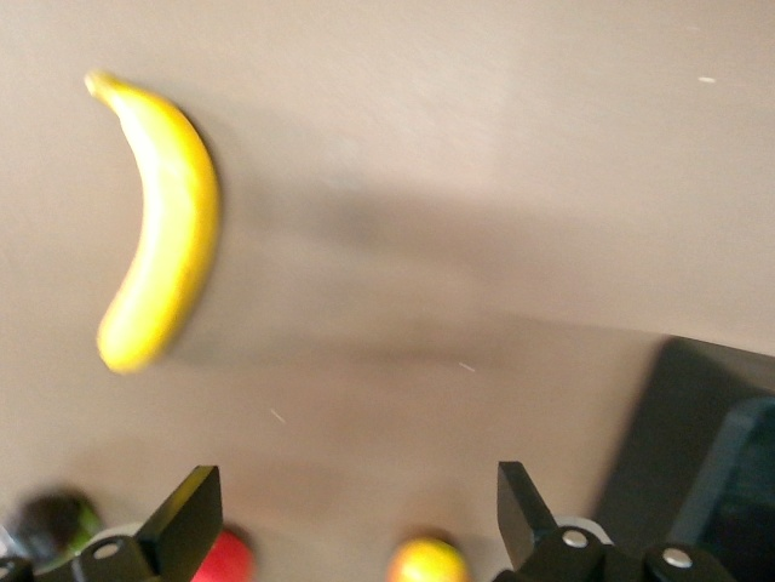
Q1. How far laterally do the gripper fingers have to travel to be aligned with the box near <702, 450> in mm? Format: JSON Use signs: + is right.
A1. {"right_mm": 175}

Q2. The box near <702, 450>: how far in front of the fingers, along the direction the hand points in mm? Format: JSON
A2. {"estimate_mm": 80}

